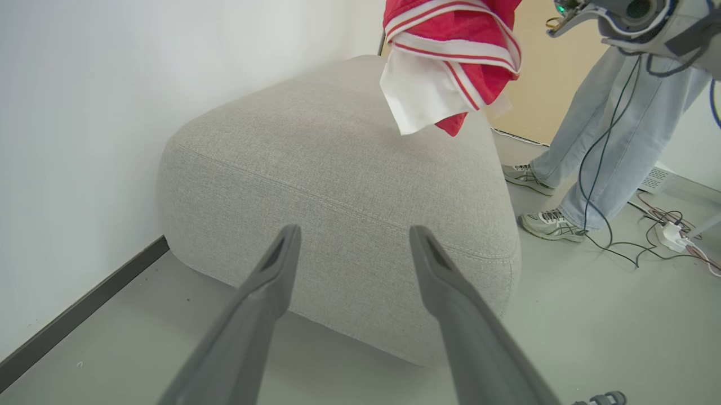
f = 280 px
Depth ordering question: the point at (158, 296) in front of the rounded grey woven-fabric seat at (338, 169) relative to the camera? Return a boolean. -> False
Give the depth of the point at (448, 111) relative to the camera. In mm, please. No need to be exact. -> 332
